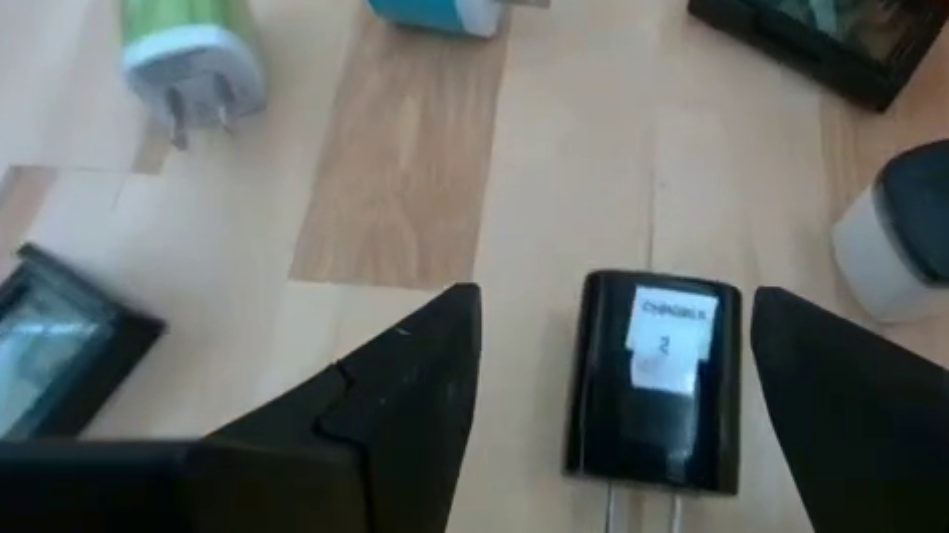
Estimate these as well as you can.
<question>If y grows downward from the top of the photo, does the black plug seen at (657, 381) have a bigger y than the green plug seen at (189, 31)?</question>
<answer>yes</answer>
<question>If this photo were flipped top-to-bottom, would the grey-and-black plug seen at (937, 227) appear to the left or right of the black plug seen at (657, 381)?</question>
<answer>right</answer>
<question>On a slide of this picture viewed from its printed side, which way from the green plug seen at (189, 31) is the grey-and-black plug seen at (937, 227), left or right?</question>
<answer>right</answer>
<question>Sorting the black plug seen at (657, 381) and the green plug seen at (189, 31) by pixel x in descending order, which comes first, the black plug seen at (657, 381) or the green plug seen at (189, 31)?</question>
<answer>the black plug</answer>
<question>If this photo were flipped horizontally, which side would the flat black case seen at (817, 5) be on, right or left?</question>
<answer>left</answer>
